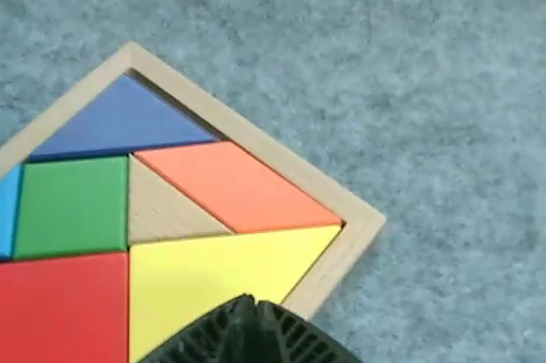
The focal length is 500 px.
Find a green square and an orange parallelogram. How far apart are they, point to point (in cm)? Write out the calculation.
Green square: pixel (72, 206), depth ≈ 16.2 cm
Orange parallelogram: pixel (231, 185), depth ≈ 16.9 cm
Difference across the image ≈ 5.2 cm
Depth difference = 16.9 − 16.2 = 0.7 cm
Distance = √(difference across the image² + depth difference²) = √(5.2² + 0.7²) = 5.2 cm
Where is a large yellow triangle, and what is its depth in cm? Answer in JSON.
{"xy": [216, 278], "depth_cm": 15.4}
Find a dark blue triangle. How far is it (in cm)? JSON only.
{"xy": [120, 120], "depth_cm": 18.0}
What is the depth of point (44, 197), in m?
0.16
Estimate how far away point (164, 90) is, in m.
0.18
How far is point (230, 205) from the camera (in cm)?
16.5
